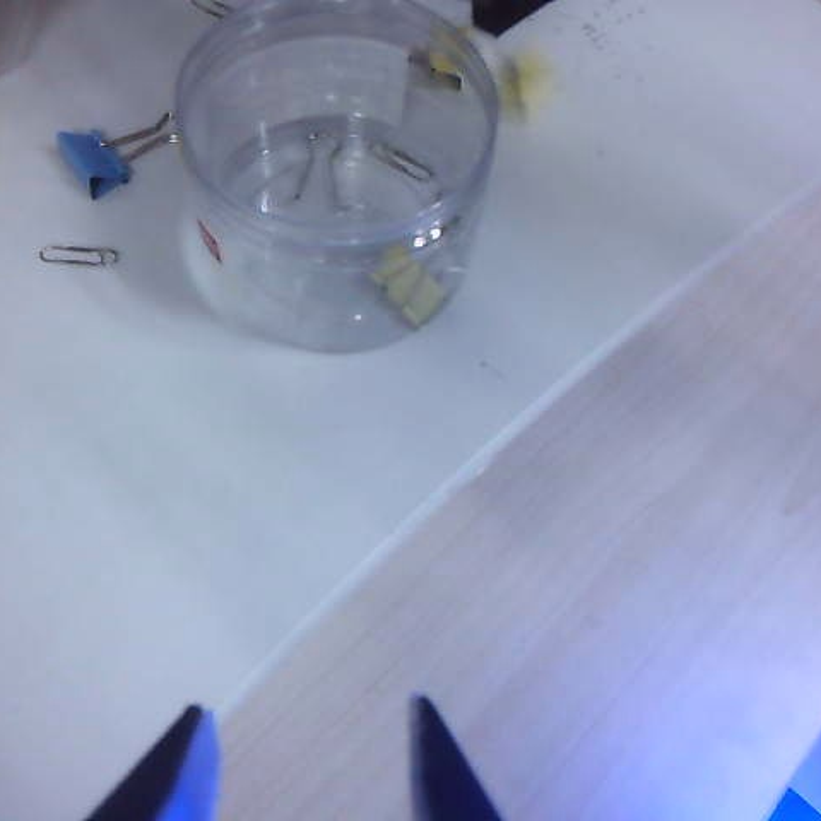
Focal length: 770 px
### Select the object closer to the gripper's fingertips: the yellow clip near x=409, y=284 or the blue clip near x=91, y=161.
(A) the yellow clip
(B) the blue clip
(A)

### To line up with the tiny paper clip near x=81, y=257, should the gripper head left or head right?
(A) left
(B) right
(A)

